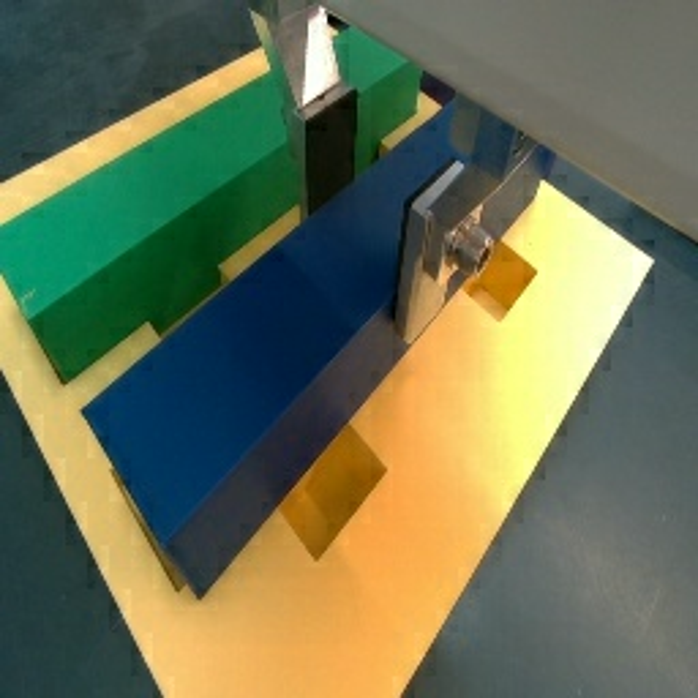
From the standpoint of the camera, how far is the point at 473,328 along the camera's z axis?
0.560ft

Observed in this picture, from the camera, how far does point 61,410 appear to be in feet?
0.476

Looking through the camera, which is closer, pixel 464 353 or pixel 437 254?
pixel 437 254

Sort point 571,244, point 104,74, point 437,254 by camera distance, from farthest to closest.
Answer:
point 104,74
point 571,244
point 437,254

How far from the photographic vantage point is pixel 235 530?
11.6 centimetres

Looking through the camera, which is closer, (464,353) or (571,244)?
(464,353)

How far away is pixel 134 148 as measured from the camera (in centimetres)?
16.7

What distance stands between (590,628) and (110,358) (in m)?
0.205

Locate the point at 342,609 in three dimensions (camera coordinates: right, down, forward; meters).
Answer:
(0.000, 0.055, 0.122)

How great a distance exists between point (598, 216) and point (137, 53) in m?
0.331

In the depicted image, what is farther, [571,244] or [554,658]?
[571,244]

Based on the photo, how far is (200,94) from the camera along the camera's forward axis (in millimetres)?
233

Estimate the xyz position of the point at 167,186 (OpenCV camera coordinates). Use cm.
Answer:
(-6.5, -4.6, 15.9)

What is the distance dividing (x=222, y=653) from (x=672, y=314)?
28.0cm

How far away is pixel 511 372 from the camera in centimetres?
16.3

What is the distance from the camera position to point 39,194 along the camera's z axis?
191mm

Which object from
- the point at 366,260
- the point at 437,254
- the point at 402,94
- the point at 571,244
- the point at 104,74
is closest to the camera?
the point at 437,254

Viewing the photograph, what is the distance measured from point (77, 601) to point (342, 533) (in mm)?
113

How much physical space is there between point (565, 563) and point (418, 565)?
0.095 meters

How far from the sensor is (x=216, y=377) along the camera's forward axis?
4.39 inches

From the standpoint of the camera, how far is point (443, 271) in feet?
0.368

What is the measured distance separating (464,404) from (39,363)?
0.154m

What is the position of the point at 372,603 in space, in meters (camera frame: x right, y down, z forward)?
(0.009, 0.055, 0.123)
